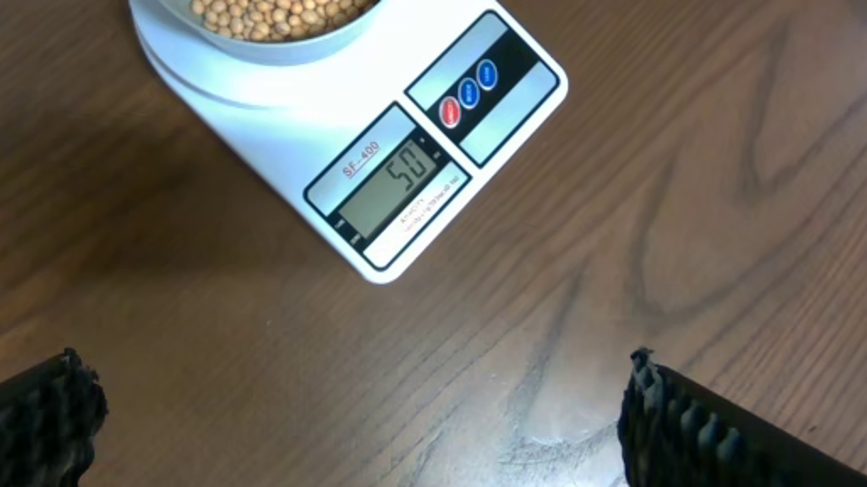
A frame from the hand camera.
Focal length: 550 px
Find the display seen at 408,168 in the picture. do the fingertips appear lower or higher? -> Lower.
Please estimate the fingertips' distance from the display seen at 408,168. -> approx 0.185 meters
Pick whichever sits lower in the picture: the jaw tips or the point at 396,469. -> The point at 396,469.
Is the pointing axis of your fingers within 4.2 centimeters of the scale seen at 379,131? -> yes
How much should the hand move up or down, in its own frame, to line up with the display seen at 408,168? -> Down: 0.034 meters.
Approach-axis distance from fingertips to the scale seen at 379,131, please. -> 0.189 meters.
